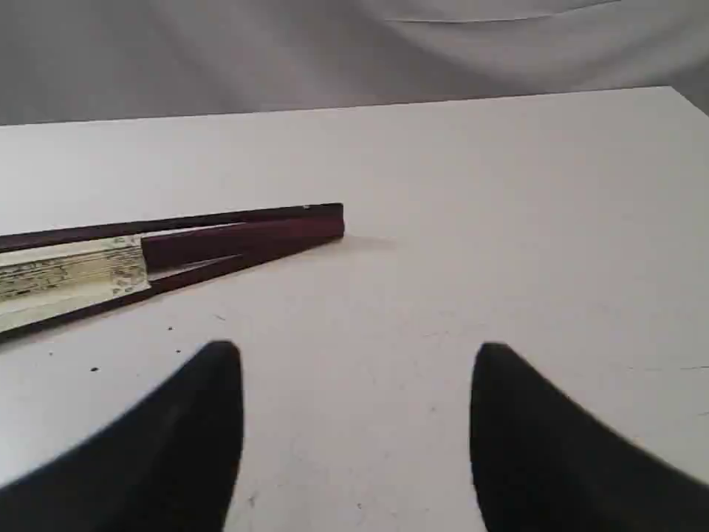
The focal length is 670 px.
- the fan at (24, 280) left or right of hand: Left.
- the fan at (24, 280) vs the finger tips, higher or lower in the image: Higher.
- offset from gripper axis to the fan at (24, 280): 215 millimetres left / 111 millimetres down.
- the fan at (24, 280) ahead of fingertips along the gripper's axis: 300 millimetres.
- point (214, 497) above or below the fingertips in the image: Below.
